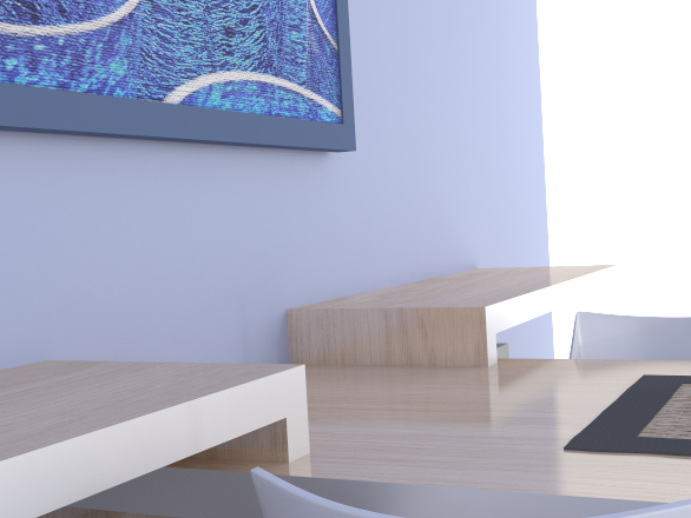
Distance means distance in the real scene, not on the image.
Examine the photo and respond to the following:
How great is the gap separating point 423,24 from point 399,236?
0.68 m

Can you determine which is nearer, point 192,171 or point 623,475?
point 623,475

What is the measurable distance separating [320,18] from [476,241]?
1317 millimetres

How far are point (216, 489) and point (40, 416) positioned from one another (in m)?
0.31

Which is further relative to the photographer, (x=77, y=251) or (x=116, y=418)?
(x=77, y=251)

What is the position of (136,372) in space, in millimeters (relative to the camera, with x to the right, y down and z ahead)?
(-288, 156, 1437)

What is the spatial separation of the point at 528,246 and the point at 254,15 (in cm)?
216

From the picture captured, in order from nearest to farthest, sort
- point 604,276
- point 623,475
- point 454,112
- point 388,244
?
point 623,475, point 388,244, point 604,276, point 454,112

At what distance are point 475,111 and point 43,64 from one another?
2166 millimetres

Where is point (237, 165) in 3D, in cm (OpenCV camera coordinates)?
(-22, -19, 215)

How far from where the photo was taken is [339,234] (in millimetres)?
2561

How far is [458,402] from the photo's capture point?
1751 mm

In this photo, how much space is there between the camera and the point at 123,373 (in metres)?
1.43

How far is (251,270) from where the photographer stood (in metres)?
2.19

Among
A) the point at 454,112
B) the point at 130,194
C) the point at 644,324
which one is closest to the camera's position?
the point at 130,194

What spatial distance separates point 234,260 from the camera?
83.9 inches

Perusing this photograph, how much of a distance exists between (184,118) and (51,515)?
0.72 m

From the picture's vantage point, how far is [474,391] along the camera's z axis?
1844 millimetres

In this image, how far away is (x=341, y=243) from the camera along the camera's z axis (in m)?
2.57

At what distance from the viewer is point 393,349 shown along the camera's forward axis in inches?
87.0

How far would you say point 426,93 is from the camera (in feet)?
10.2

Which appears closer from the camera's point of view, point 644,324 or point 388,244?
point 644,324

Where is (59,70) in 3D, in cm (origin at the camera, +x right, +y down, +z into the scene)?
(-43, -29, 158)
